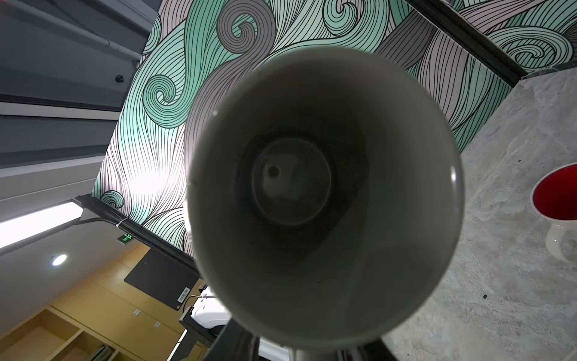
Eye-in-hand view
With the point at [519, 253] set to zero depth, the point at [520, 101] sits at 16cm.
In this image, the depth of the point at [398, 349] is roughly 43cm.
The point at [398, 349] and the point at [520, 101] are 62cm apart.
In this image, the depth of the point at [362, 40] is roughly 58cm.
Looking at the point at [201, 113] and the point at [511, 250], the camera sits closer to the point at [511, 250].
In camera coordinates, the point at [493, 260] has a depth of 36cm.
